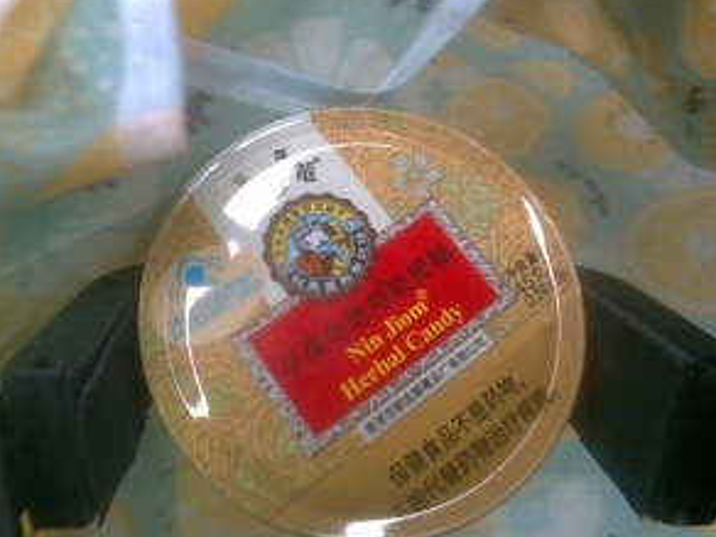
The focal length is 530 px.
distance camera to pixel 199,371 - 7 centimetres
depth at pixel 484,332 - 7 centimetres
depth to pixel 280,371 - 7 centimetres
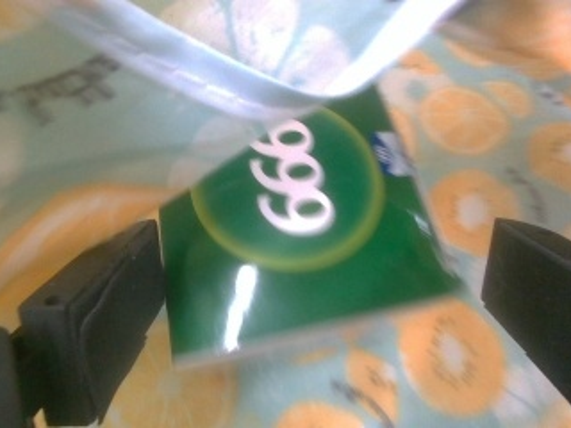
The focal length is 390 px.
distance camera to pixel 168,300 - 8 centimetres
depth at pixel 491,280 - 9 centimetres
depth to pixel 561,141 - 22 centimetres
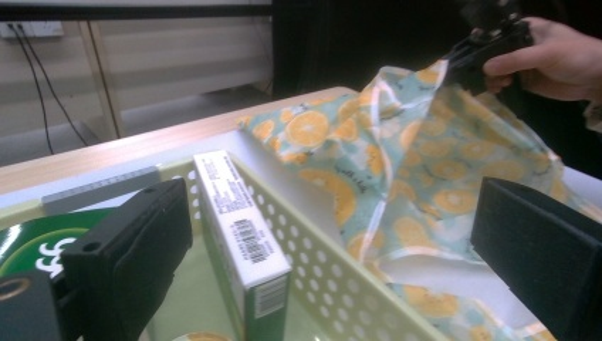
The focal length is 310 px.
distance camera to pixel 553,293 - 7 centimetres
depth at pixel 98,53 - 127 centimetres
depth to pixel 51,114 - 125 centimetres
